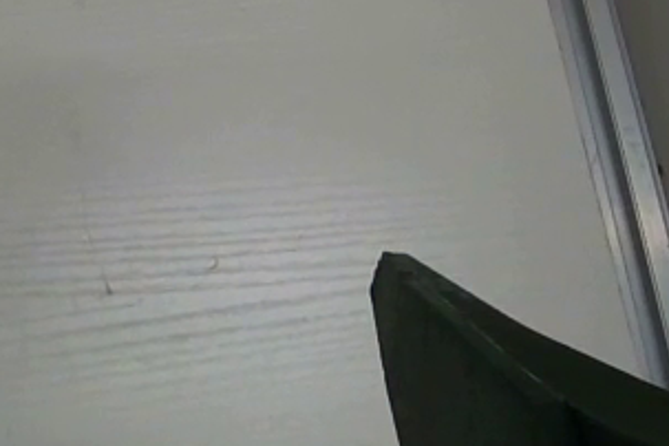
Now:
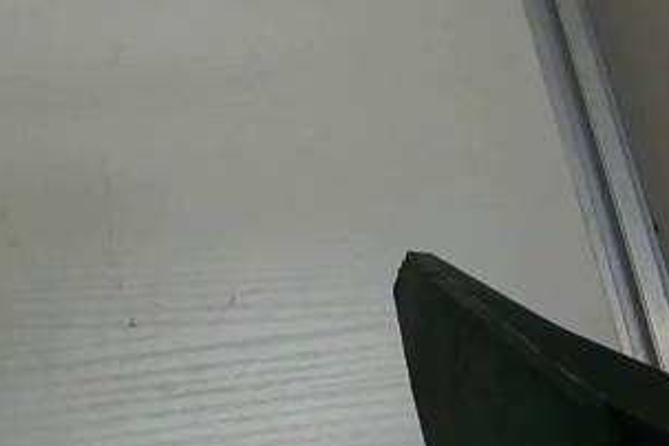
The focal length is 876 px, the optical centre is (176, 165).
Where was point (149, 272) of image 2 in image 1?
[126, 234]
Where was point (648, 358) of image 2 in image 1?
[648, 315]
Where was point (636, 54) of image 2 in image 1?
out of view
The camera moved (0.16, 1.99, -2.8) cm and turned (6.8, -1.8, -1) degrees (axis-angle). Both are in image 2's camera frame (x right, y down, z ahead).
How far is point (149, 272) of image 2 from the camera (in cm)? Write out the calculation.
In image 1: (126, 234)
Lens distortion: small
With the camera's turn undone = (126, 234) rotated by (-6.8, 1.8, 1) degrees = (151, 339)
Shift in y = 339 - 272 = 67 px
Pixels from centre = 339 - 165 = 174 px
Depth = (focal length * move down - pixels from centre * move ahead) / shift = (876 * 1.99 - 174 * (-2.8)) / 67 = (1743.24 - (-487.2)) / 67 = 2230.44 / 67 = 33.3 cm
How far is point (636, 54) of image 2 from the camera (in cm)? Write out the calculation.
In image 1: out of view, so can't triangulate
Depth ≈ 39.3 cm
